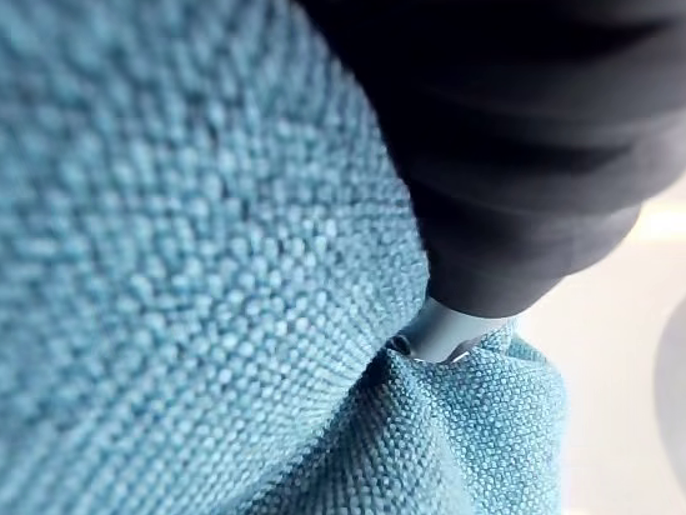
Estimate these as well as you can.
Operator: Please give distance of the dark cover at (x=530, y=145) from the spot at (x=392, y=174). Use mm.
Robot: About 25 mm apart.
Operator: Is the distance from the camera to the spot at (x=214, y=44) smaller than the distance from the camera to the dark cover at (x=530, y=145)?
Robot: Yes
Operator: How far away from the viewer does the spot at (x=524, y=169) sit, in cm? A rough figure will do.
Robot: The camera is 7 cm from the spot at (x=524, y=169).
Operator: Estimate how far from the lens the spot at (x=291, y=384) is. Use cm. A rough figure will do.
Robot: About 8 cm.
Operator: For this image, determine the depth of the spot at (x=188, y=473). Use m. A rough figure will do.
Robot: The camera is 0.08 m from the spot at (x=188, y=473).
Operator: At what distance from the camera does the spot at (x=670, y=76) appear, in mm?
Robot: Approximately 56 mm.
